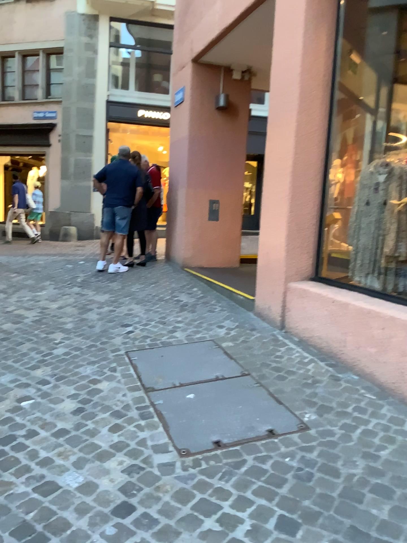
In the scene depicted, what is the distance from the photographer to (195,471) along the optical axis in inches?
77.7

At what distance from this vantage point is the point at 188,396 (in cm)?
267

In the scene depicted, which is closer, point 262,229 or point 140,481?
point 140,481

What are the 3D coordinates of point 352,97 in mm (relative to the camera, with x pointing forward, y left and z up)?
(3732, -1239, 1394)

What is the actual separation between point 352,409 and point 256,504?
3.20ft

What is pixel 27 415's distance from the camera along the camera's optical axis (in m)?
2.44

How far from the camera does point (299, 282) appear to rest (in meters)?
3.78

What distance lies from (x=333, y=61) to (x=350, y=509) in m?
3.22

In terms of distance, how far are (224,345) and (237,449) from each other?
1345 millimetres

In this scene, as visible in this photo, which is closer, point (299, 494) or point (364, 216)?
point (299, 494)

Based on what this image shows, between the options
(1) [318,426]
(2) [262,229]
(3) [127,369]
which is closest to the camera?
(1) [318,426]

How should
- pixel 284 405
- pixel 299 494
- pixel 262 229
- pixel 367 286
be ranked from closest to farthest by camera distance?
pixel 299 494, pixel 284 405, pixel 367 286, pixel 262 229

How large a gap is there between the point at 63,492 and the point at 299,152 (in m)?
3.01

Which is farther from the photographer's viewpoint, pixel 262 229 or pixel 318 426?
pixel 262 229

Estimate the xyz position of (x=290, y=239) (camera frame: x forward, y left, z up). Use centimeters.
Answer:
(387, -75, 22)

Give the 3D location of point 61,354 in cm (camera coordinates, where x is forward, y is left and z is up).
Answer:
(331, 104, -65)

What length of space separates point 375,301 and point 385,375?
487 mm

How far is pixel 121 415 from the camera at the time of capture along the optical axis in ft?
8.03

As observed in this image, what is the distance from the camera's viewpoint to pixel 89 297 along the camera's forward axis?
4793 millimetres

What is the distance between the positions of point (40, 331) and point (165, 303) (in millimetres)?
1251

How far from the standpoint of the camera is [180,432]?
228cm

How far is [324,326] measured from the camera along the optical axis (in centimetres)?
337

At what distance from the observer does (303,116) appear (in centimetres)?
372
